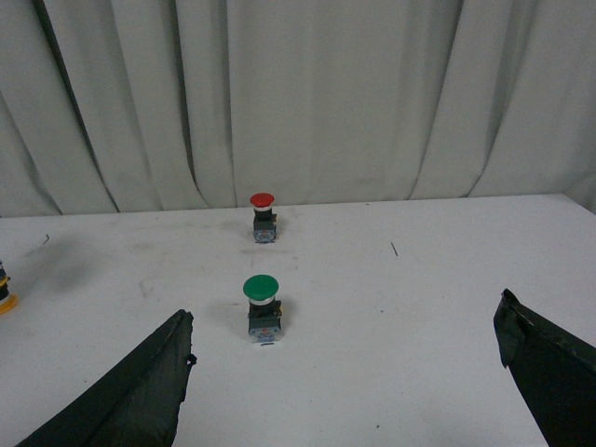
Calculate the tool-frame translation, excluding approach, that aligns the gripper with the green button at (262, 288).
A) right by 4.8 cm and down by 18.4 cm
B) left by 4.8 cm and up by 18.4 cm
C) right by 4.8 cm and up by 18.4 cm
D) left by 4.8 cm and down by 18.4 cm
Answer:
D
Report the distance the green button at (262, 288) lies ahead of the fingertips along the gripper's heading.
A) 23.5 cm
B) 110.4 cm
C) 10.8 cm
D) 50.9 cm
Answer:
A
